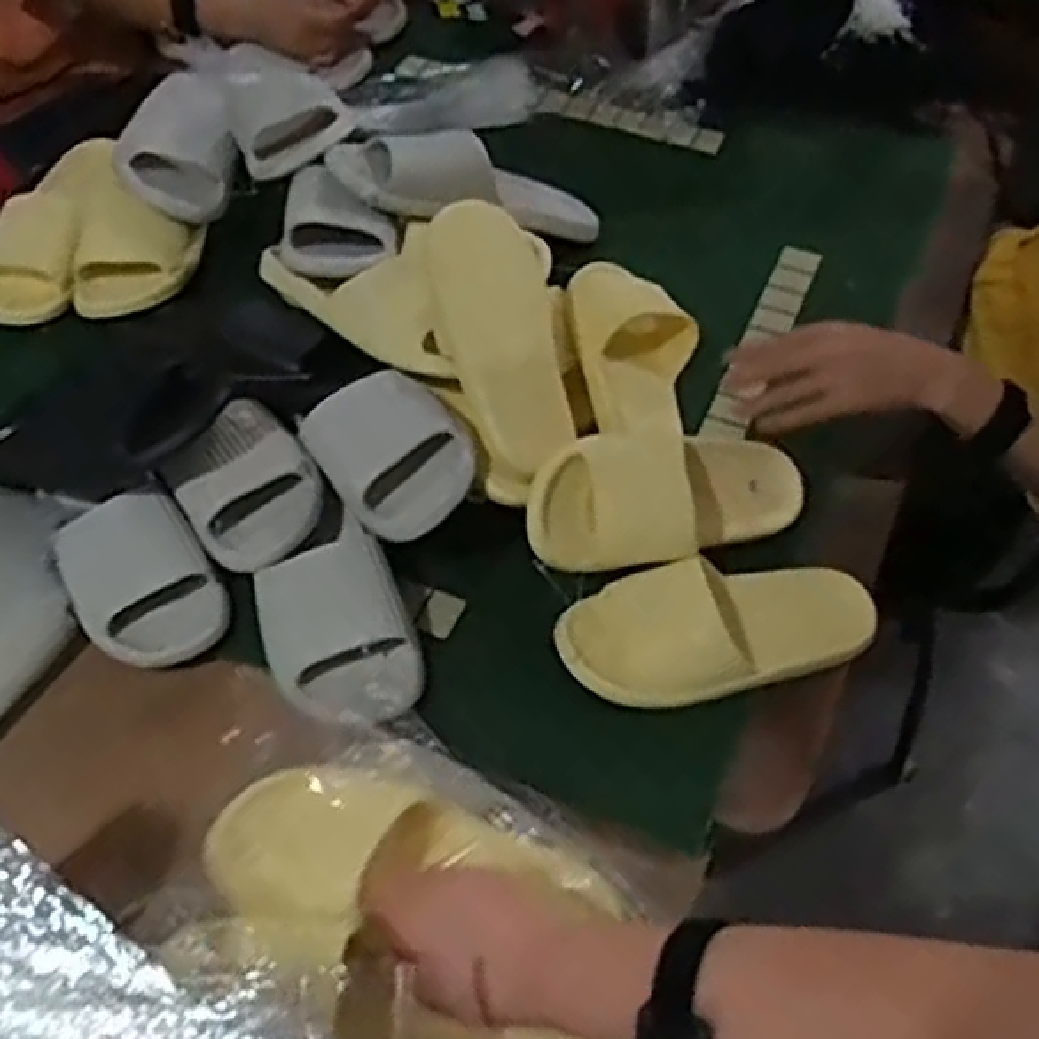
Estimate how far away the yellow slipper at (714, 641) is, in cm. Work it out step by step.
Edges: (565, 667), (864, 587)
Real size across the view ≈ 24.2 cm
Size in pixels = √((864 − 565)² + (667 − 587)²) = 310 px
Focal length ≈ 1070 px
Distance = focal length × real size ÷ size in pixels = 1070 × 24.2 ÷ 310 = 83.5 cm
